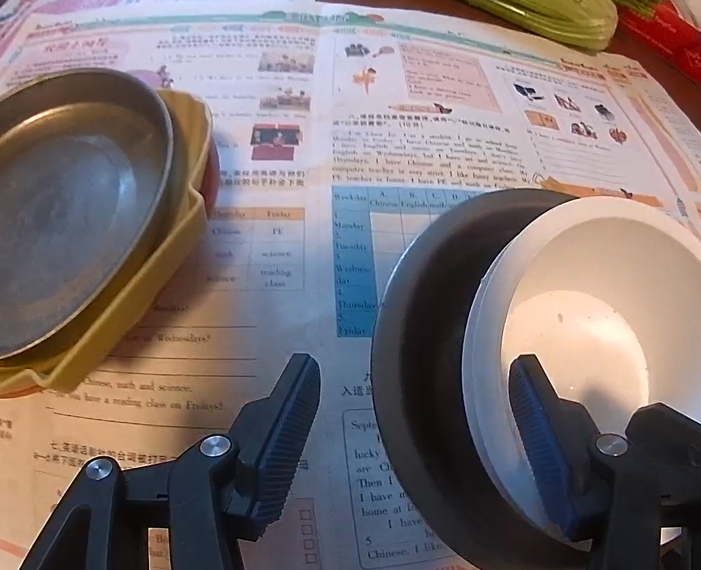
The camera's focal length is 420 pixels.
Q1. Give me the depth of pixel (255, 551).
A1. About 0.118 meters.

Q2. depth of pixel (123, 118)
A2. About 0.157 meters.

Q3. Which one is closer up, pixel (288, 55) or pixel (92, 199)?
A3. Pixel (92, 199).

Q4. Distance from camera to pixel (637, 54): does it exceed 0.2 meters?
A4. Yes.

